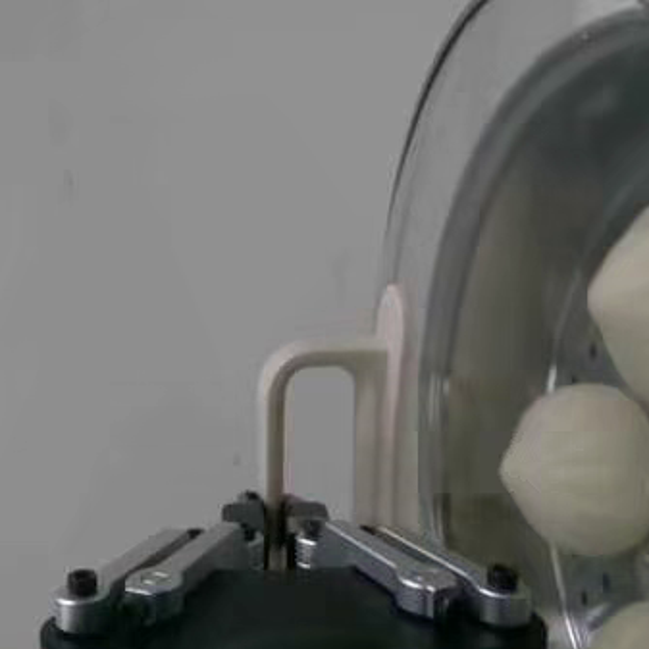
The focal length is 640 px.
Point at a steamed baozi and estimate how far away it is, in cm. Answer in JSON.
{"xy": [576, 470], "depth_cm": 27.9}
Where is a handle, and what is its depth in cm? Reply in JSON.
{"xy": [363, 355], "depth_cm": 24.0}
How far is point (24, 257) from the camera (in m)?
0.530
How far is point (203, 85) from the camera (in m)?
0.503
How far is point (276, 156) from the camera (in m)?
0.508
